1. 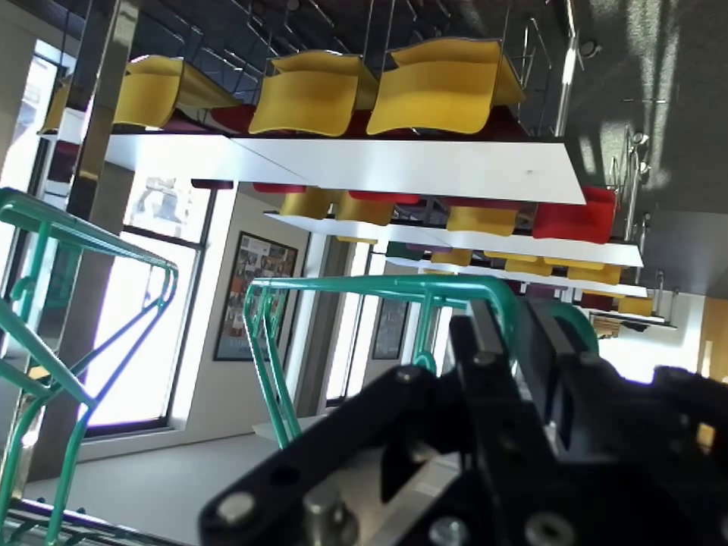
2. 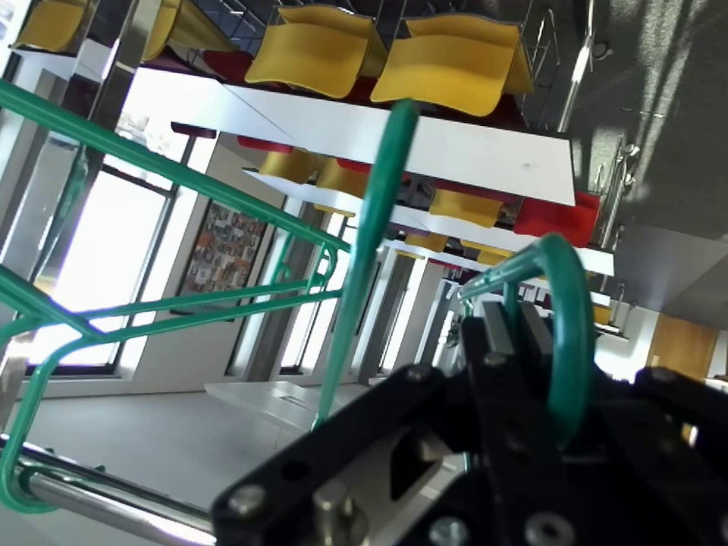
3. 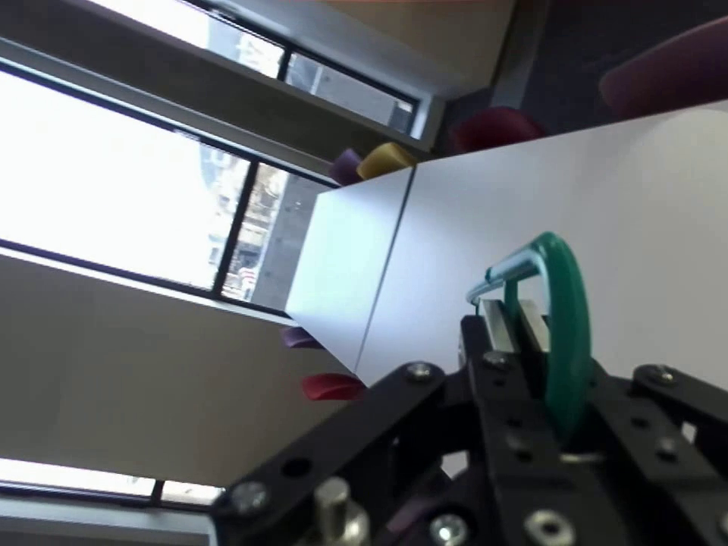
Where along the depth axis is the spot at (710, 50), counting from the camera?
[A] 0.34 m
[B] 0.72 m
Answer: [B]
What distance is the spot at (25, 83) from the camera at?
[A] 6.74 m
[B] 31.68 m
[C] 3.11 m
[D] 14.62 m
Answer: [C]
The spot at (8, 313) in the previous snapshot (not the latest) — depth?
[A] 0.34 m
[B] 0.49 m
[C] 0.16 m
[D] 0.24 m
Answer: [A]
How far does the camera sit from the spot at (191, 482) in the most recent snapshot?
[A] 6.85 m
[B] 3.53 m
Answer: [B]
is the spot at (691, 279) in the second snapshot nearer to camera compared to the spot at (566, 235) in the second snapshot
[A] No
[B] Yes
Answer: [A]
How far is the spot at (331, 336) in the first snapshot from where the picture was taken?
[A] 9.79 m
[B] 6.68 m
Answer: [B]
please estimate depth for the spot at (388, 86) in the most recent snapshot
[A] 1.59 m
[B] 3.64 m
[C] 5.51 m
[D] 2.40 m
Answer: [B]
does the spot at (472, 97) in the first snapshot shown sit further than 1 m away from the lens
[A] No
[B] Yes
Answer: [B]
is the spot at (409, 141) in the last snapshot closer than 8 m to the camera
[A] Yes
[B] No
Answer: [A]
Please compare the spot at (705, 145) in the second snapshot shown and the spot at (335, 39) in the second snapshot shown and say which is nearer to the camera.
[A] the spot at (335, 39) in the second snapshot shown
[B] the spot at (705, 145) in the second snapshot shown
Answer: [A]
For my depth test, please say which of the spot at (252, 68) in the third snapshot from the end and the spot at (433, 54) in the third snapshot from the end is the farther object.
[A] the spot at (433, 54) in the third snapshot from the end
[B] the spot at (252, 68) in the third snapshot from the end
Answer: [B]
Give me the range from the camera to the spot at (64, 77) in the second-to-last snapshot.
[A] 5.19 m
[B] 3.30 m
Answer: [B]
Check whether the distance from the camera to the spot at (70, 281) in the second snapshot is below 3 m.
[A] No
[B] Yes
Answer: [A]
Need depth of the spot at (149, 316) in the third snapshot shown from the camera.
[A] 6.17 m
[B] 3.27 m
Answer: [B]
